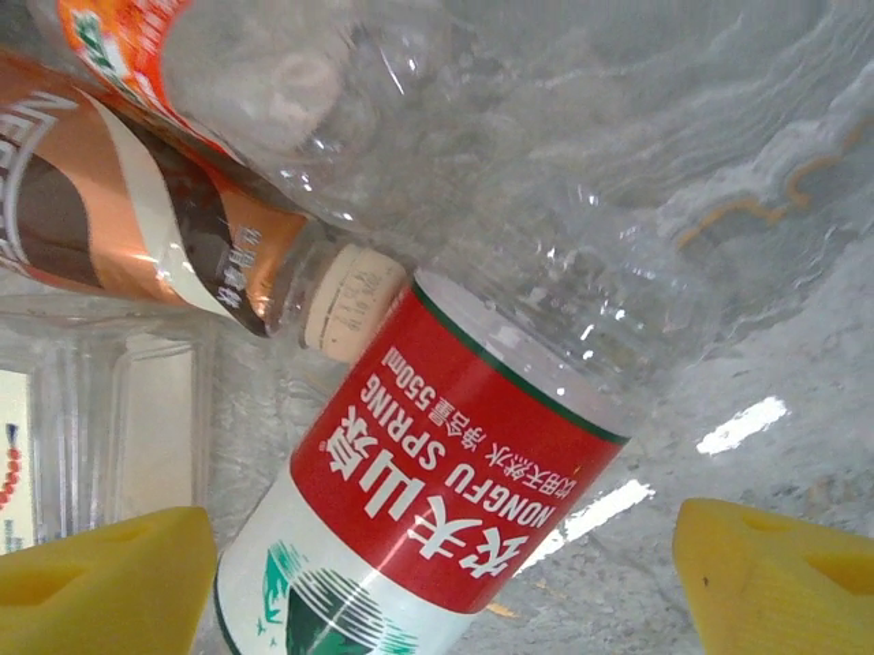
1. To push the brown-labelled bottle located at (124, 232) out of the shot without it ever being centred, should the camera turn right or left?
right
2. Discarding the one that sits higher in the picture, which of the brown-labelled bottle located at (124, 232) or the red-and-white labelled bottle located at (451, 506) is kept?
the red-and-white labelled bottle
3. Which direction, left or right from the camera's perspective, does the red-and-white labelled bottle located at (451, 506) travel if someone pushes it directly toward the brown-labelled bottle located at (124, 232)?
left
